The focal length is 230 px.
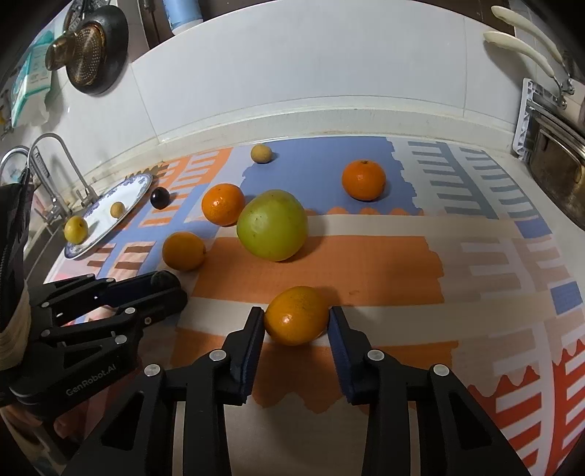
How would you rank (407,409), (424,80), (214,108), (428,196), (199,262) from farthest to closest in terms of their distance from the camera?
(214,108) > (424,80) > (428,196) > (199,262) > (407,409)

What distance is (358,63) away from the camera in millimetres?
240

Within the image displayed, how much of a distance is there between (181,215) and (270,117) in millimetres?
214

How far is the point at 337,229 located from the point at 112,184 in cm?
59.3

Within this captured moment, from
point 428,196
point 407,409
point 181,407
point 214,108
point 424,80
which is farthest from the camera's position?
point 214,108

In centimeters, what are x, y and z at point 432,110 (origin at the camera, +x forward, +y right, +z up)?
(26.4, 22.1, 23.0)

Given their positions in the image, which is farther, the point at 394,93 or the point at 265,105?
the point at 265,105

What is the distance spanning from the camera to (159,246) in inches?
8.06

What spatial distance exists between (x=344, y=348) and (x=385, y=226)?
122mm

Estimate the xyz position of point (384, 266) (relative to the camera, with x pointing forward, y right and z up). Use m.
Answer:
(0.150, 0.062, -0.010)

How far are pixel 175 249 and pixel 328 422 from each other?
158mm

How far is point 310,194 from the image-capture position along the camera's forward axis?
0.718 feet

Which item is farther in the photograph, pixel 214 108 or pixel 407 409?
pixel 214 108

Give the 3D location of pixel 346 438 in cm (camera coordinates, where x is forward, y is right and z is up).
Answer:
(8.3, 2.5, -9.4)

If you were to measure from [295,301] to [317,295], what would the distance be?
0.013m

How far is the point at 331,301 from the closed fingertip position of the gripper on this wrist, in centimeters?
2.4

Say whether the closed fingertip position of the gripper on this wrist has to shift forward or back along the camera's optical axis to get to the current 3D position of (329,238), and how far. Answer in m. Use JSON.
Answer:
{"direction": "forward", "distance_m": 0.046}

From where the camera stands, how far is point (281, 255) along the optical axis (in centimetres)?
14.9

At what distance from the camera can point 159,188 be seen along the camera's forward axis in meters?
0.248

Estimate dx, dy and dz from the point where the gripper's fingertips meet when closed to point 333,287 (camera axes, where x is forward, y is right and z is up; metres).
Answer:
(0.016, 0.024, 0.013)

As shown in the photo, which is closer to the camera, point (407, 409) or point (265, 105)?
point (407, 409)

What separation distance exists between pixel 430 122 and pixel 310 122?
200 millimetres

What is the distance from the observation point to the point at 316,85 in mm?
280

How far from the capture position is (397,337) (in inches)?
4.56

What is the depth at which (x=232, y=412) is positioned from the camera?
0.099 meters

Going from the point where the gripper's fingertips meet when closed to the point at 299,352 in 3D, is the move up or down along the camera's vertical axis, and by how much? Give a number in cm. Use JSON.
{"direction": "down", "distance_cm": 2.1}

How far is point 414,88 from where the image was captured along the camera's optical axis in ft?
0.817
